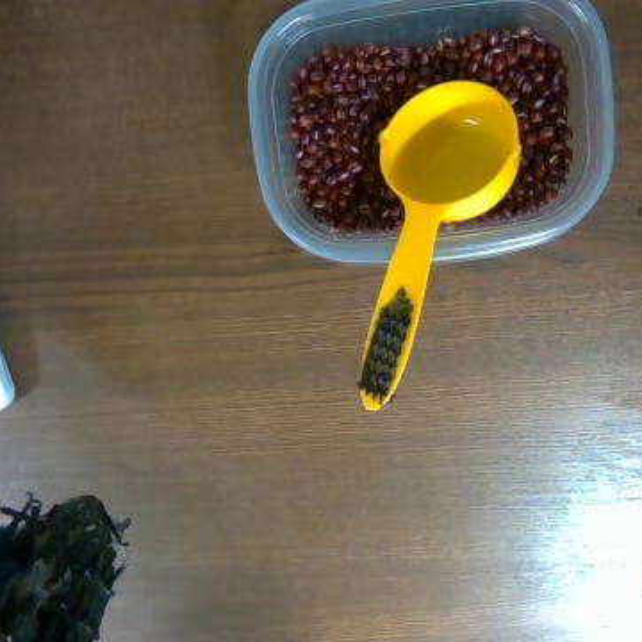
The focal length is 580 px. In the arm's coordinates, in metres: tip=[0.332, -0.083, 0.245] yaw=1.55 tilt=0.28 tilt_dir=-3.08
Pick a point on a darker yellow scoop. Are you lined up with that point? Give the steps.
Darker yellow scoop: pixel (441, 152)
Where the gripper would land: (403, 347)
Offset right in the image ~ 0.016 m
Offset up in the image ~ 0.086 m
Image right, in the arm's axes = (cos(yaw), sin(yaw)) = (cos(1.55), sin(1.55)) = (0.021, 1.000)
Image up, in the arm's axes = (-sin(yaw), cos(yaw)) = (-1.000, 0.021)
Move = offset right * image right + offset up * image up = 0.016 * (0.021, 1.000) + 0.086 * (-1.000, 0.021) = (-0.086, 0.018) m
Goal = tip + move = (0.332, -0.083) + (-0.086, 0.018) = (0.246, -0.065) m
Distance to move = sqrt((-0.086)**2 + 0.018**2) = 0.088 m
Lined up (within 0.02 m)? 0.088 >= 0.02, so no
